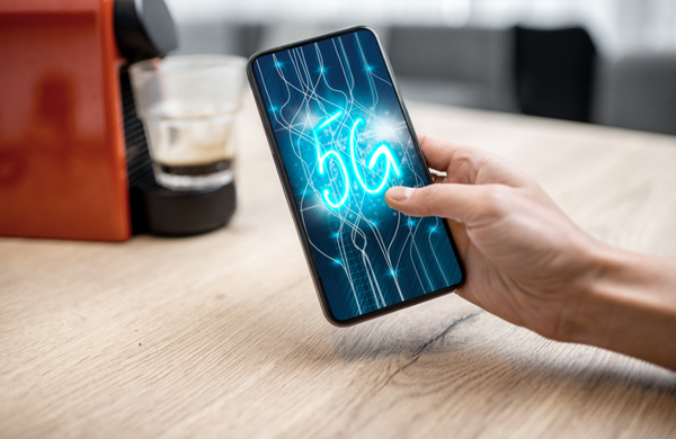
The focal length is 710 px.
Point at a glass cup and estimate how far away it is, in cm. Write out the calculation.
Pixel: (189, 117)
Edges: (185, 56), (194, 189)
Size in the image = sqrt((194 - 185)**2 + (189 - 56)**2) = 133 px
Actual size ~ 8.9 cm
Depth = focal length * actual size / size in the image = 710 * 8.9 / 133 = 47.5 cm
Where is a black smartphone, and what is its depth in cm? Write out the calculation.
Pixel: (350, 175)
Edges: (305, 39), (396, 307)
Size in the image = sqrt((396 - 305)**2 + (307 - 39)**2) = 283 px
Actual size ~ 14.8 cm
Depth = focal length * actual size / size in the image = 710 * 14.8 / 283 = 37.1 cm
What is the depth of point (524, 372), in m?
0.330
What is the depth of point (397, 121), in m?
0.387
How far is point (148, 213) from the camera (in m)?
0.469
